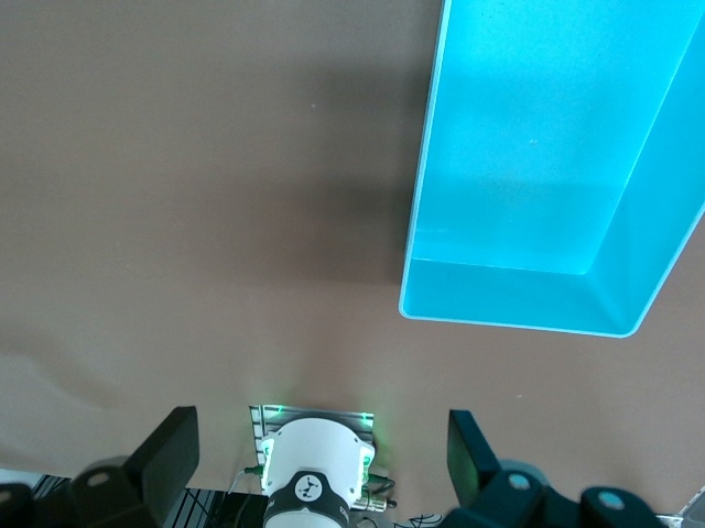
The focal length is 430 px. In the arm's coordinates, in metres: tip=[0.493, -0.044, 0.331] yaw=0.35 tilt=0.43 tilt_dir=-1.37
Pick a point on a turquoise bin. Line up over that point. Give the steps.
Turquoise bin: pixel (559, 198)
Going straight down, the gripper lands at: (361, 160)
Offset right in the picture: about 0.213 m
Offset up in the picture: about -0.037 m
Picture right, in the arm's axes = (cos(yaw), sin(yaw)) = (cos(0.35), sin(0.35)) = (0.939, 0.343)
Picture up, in the arm's axes = (-sin(yaw), cos(yaw)) = (-0.343, 0.939)
Move = offset right * picture right + offset up * picture up = 0.213 * (0.939, 0.343) + (-0.037) * (-0.343, 0.939) = (0.213, 0.038) m
New position = tip + move = (0.493, -0.044) + (0.213, 0.038) = (0.706, -0.006) m
Length of the move = sqrt(0.213^2 + 0.038^2) = 0.216 m
Lined up to begin with (within 0.02 m)? 0.216 >= 0.02, so no
